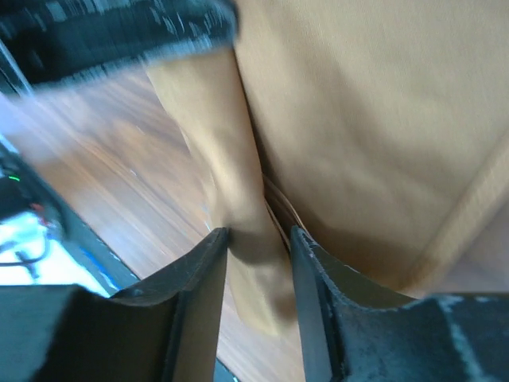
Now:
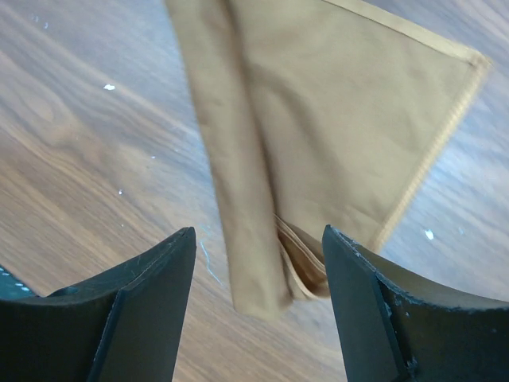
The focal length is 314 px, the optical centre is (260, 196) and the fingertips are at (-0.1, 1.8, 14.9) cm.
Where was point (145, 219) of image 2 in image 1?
[157, 198]
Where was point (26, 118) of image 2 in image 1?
[60, 108]
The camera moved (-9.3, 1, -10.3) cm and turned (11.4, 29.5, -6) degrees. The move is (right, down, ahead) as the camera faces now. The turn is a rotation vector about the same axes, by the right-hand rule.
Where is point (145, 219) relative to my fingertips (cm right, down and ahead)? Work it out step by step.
Match in image 1: (157, 198)
Lens distortion: small
Corrected for the turn = (157, 198) rotated by (-11.4, -29.5, 6) degrees = (-94, 250)
Parallax in x = -94 − 145 = -239 px
Pixels from centre = -94 − 260 = -354 px
Depth = (focal length × move right − pixels from centre × move ahead) / parallax = (314 × (-9.3) − (-354) × (-10.3)) / (-239) = (-2920.2 − 3646.2) / (-239) = -6566.4 / (-239) = 27.5 cm
Right of the camera = (x − centre x) × depth / focal length = (145 − 260) × 27.5 / 314 = -10.1 cm
Down from the camera = (y − centre y) × depth / focal length = (219 − 196) × 27.5 / 314 = 2.0 cm
Offset = (right, down, depth) − fingertips = (-10.1, 2.0, 27.5) − (-0.1, 1.8, 14.9) = (-10.0, 0.2, 12.6) cm
Would the fingertips close on that exact spot? no
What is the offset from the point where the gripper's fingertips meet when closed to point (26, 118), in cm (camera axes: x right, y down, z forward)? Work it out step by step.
Match in image 1: (60, 108)
Lens distortion: small
Corrected for the turn = (60, 108) rotated by (-11.4, -29.5, 6) degrees = (-276, 90)
Parallax in x = -276 − 26 = -302 px
Pixels from centre = -276 − 260 = -536 px
Depth = (focal length × move right − pixels from centre × move ahead) / parallax = (314 × (-9.3) − (-536) × (-10.3)) / (-302) = (-2920.2 − 5520.8) / (-302) = -8441 / (-302) = 28.0 cm
Right of the camera ≈ -21.3 cm
Down from the camera ≈ -7.0 cm
Offset = (right, down, depth) − fingertips = (-21.3, -7.0, 28.0) − (-0.1, 1.8, 14.9) = (-21.2, -8.8, 13.1) cm
Would the fingertips close on that exact spot? no
